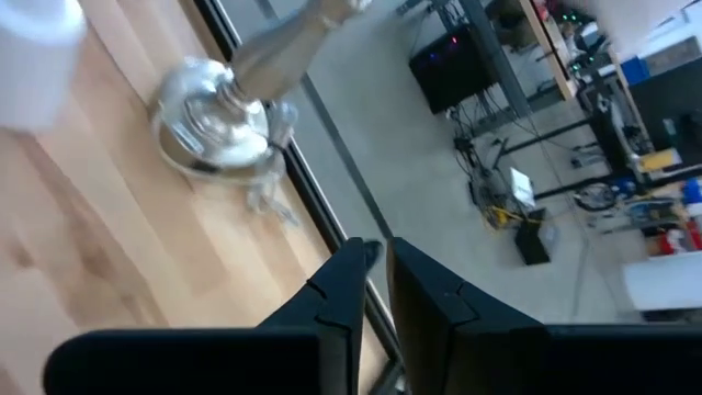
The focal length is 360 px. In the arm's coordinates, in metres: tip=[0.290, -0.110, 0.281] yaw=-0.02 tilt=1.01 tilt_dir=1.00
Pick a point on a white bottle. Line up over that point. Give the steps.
White bottle: at (42, 23)
Where the gripper would land: (147, 327)
Gap right in the picture ≈ -0.123 m
Gap up in the picture ≈ 0.148 m
Picture right, in the arm's axes = (cos(yaw), sin(yaw)) = (cos(-0.02), sin(-0.02)) = (1.000, -0.020)
Picture up, in the arm's axes = (-sin(yaw), cos(yaw)) = (0.020, 1.000)
Move = gap right × picture right + gap up × picture up = -0.123 × (1.000, -0.020) + 0.148 × (0.020, 1.000) = (-0.120, 0.150) m
Target = tip + move = (0.290, -0.110) + (-0.120, 0.150) = (0.170, 0.040) m
Length of the move = √((-0.120)² + 0.150²) = 0.192 m
Lined up to begin with (within 0.02 m)? 0.192 ≥ 0.02, so no
